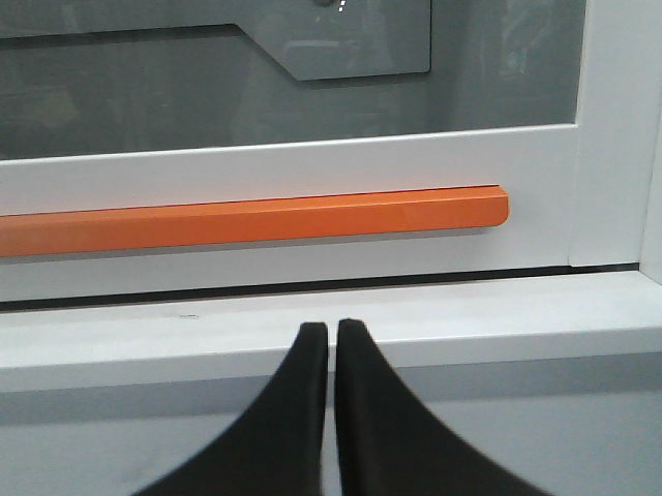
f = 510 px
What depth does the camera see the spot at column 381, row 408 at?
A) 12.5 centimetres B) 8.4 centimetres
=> B) 8.4 centimetres
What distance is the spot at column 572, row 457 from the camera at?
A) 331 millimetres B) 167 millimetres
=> A) 331 millimetres
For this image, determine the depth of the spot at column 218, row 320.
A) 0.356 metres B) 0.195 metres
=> A) 0.356 metres
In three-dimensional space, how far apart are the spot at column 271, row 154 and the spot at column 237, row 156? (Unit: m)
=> 0.024 metres
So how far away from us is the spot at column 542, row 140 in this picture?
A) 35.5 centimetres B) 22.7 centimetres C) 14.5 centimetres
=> A) 35.5 centimetres
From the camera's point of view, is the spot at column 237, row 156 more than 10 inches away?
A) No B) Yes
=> B) Yes
